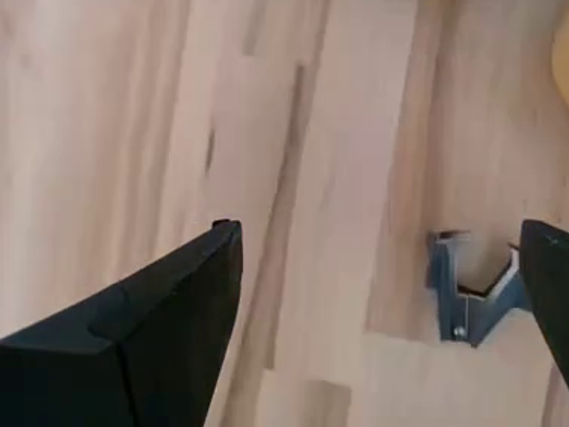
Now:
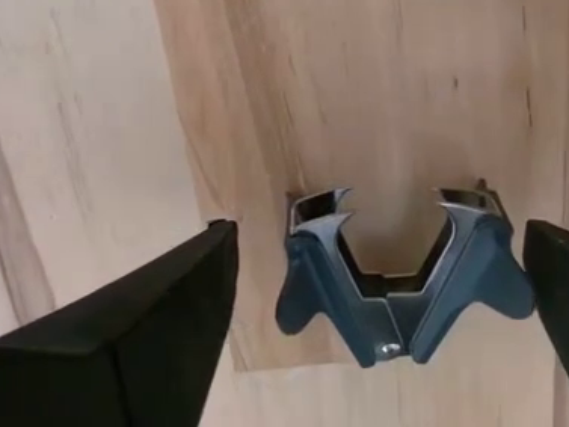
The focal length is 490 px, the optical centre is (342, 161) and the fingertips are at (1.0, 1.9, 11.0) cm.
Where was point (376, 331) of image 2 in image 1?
[457, 317]
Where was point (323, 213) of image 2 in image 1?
[451, 237]
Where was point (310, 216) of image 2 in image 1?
[444, 237]
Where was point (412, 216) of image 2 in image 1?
[485, 264]
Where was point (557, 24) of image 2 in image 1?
out of view
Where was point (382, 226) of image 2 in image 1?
[469, 266]
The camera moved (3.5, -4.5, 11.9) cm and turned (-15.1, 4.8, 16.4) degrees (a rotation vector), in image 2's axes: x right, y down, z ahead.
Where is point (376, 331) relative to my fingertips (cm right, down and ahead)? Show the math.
Match in image 1: (457, 317)
Lens distortion: small
With the camera's turn undone = (457, 317) rotated by (15.1, -4.8, -16.4) degrees = (430, 153)
Parallax in y = 153 - 331 = -178 px
Pixels from centre = 153 - 161 = -8 px
Depth = (focal length × move down - pixels from centre × move ahead) / parallax = (490 × (-4.5) - (-8) × 11.9) / (-178) = (-2205 - (-95.2)) / (-178) = -2109.8 / (-178) = 11.9 cm
Right of the camera = (x - centre x) × depth / focal length = (376 - 342) × 11.9 / 490 = 0.8 cm
Down from the camera = (y - centre y) × depth / focal length = (331 - 161) × 11.9 / 490 = 4.1 cm
From the fingertips = (right, down, depth) - fingertips = (0.8, 4.1, 11.9) - (1.0, 1.9, 11.0) = (-0.2, 2.2, 0.9) cm
Would closing now pinch that exact spot? no
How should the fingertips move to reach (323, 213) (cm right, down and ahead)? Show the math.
Match in image 1: (451, 237)
Lens distortion: small
With the camera's turn undone = (451, 237) rotated by (15.1, -4.8, -16.4) degrees = (407, 81)
Parallax in y = 81 - 213 = -132 px
Pixels from centre = 81 - 161 = -80 px
Depth = (focal length × move down - pixels from centre × move ahead) / parallax = (490 × (-4.5) - (-80) × 11.9) / (-132) = (-2205 - (-952)) / (-132) = -1253 / (-132) = 9.5 cm
Right of the camera = (x - centre x) × depth / focal length = (323 - 342) × 9.5 / 490 = -0.4 cm
Down from the camera = (y - centre y) × depth / focal length = (213 - 161) × 9.5 / 490 = 1.0 cm
From the fingertips = (right, down, depth) - fingertips = (-0.4, 1.0, 9.5) - (1.0, 1.9, 11.0) = (-1.4, -0.9, -1.5) cm
Would closing now pinch that exact spot? maybe
